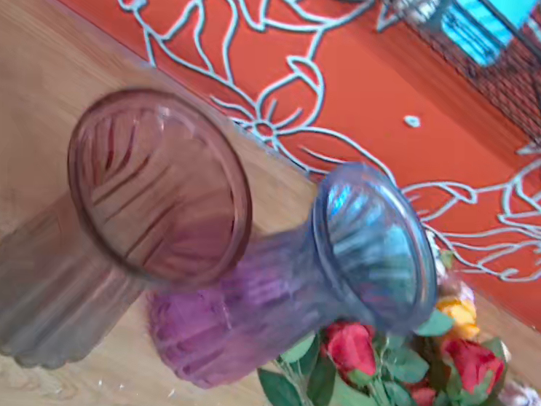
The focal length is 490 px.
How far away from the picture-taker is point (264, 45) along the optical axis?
1.757 feet

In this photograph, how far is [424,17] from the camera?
1.076 feet

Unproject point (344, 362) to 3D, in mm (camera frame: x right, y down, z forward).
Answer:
(67, 141, 484)

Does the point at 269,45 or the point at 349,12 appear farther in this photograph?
the point at 269,45

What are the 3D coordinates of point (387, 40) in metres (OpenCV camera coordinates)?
(0.117, -0.156, 0.518)

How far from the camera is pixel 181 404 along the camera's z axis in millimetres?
419

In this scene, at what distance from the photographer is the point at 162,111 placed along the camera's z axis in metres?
0.245

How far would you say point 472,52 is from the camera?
0.337m

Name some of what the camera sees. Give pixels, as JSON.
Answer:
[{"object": "brownish glass vase", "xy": [103, 234]}, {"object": "purple glass vase", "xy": [254, 310]}]

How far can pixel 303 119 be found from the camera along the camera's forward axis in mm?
610

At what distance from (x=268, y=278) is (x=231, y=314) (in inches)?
1.70

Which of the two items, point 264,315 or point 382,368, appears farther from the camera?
point 382,368

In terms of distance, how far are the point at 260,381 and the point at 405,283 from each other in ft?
0.707

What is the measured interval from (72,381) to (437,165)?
0.485m

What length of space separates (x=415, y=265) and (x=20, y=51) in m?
0.389

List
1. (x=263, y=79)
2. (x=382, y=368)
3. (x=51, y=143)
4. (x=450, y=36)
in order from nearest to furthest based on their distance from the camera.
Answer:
(x=450, y=36) → (x=51, y=143) → (x=382, y=368) → (x=263, y=79)

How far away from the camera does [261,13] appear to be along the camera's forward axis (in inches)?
19.89

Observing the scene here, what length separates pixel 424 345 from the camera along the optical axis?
574mm
